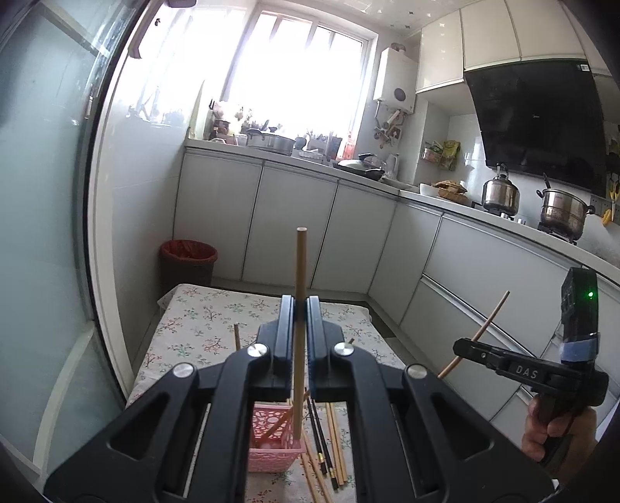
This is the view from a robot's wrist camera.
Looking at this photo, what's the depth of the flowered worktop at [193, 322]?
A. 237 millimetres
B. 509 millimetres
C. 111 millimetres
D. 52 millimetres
B
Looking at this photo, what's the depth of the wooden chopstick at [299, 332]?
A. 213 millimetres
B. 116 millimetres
B
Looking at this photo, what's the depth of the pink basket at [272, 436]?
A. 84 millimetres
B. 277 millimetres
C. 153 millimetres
B
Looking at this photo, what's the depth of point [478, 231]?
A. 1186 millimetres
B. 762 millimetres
B
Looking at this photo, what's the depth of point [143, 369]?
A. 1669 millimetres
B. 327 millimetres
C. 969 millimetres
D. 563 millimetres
B
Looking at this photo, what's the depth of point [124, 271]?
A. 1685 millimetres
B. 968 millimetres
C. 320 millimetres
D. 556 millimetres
D
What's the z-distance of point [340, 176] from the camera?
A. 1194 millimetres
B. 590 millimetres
A
